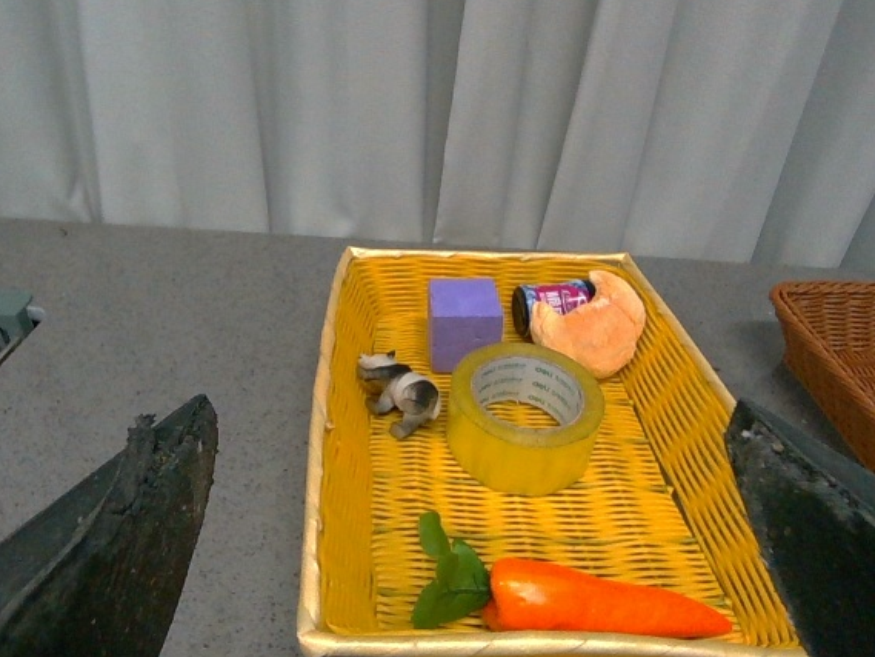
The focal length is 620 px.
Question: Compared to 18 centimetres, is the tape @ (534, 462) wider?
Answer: No

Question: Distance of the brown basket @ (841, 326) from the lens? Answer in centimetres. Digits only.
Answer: 57.8

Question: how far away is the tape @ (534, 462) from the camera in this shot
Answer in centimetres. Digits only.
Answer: 40.4

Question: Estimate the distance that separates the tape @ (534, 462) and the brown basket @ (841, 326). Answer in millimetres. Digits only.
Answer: 382

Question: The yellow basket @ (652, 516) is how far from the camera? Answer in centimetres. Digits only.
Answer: 41.3

